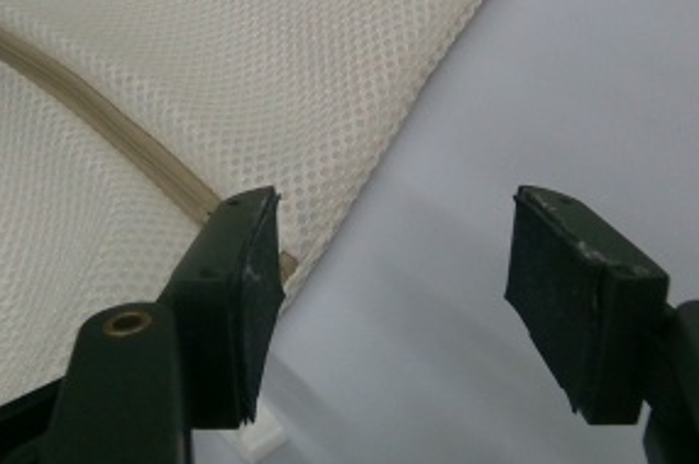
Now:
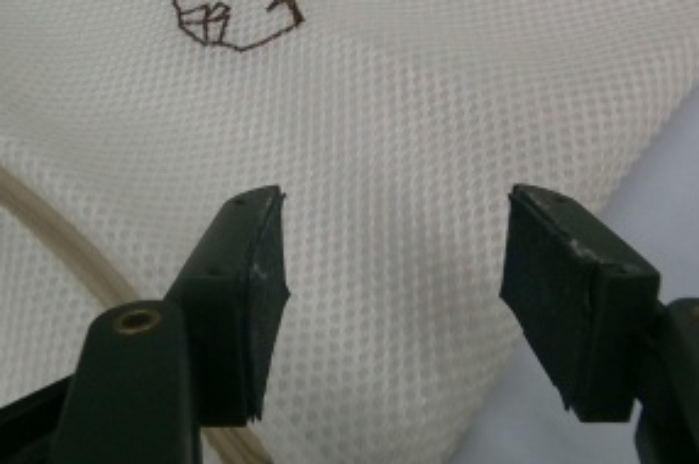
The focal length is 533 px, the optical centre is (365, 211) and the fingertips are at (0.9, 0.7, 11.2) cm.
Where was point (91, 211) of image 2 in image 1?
[91, 58]
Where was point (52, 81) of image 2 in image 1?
out of view
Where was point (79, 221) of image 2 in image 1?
[78, 64]
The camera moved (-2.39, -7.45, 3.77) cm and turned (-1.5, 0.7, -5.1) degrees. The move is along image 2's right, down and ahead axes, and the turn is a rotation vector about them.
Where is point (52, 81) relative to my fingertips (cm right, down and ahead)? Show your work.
Match in image 1: out of view, so can't triangulate
Depth by eye ≈ 19.1 cm
Right of the camera = (x - centre x) * depth / focal length = (52 - 365) * 19.1 / 533 = -11.2 cm
Down from the camera = (y - centre y) * depth / focal length = (81 - 211) * 19.1 / 533 = -4.7 cm
From the fingertips = (right, down, depth) - fingertips = (-11.2, -4.7, 19.1) - (0.9, 0.7, 11.2) = (-12.1, -5.4, 7.9) cm
Is that point where the fingertips would close? no
